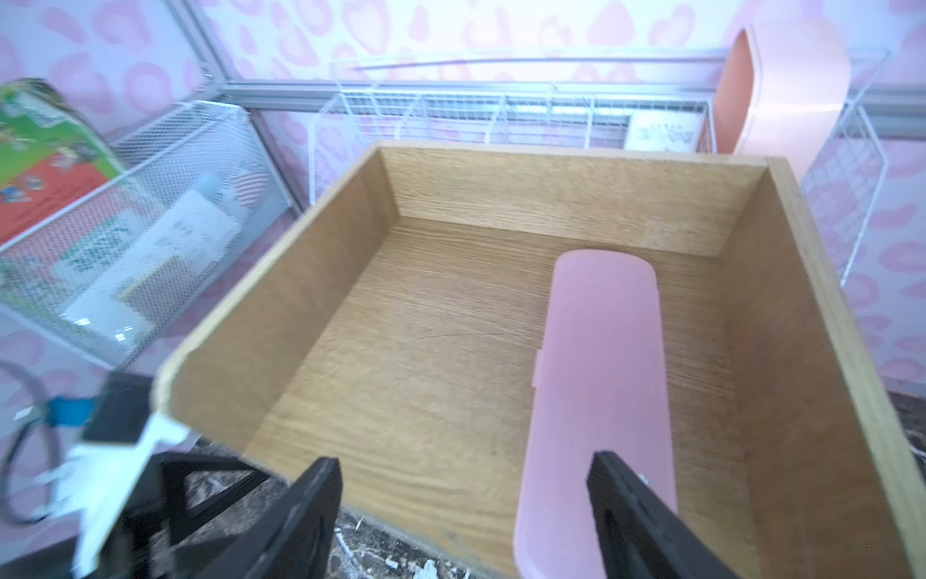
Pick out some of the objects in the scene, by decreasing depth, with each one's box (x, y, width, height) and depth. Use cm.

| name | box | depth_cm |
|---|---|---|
| white wire basket | [309, 89, 407, 115] | 50.3 |
| white card | [62, 190, 179, 152] | 48.7 |
| white wire basket | [0, 101, 289, 266] | 41.6 |
| white card | [624, 110, 81, 42] | 35.3 |
| wooden box | [155, 142, 771, 436] | 26.9 |
| pink container | [714, 18, 137, 162] | 21.9 |
| pink container | [514, 250, 163, 329] | 20.3 |

